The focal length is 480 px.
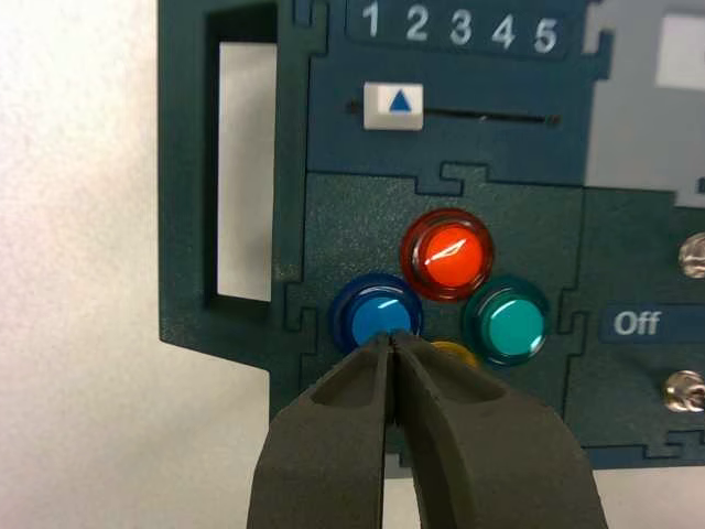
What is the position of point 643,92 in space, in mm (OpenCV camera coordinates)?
(105, -62, 169)

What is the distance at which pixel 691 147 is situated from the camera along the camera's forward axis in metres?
0.174

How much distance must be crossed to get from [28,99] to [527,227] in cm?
23.0

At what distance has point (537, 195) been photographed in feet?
0.554

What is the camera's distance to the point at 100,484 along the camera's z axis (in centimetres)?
25.2

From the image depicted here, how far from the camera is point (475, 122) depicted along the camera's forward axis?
163mm

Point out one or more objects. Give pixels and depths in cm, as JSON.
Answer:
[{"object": "white slider", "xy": [391, 107], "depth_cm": 14.7}, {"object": "blue button", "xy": [375, 312], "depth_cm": 15.9}]

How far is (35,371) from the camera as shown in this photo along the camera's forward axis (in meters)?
0.241

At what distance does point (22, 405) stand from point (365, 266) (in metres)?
0.202

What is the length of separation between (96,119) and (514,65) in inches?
7.46

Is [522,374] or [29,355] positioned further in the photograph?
[29,355]

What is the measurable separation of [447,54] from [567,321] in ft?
0.344

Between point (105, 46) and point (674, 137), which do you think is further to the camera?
point (105, 46)

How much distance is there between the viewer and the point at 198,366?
0.819 feet

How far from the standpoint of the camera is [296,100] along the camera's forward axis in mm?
155

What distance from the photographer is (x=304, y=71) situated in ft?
0.505

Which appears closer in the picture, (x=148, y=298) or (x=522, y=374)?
(x=522, y=374)

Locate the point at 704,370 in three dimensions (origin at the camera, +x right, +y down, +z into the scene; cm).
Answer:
(14.0, 4.2, 18.6)
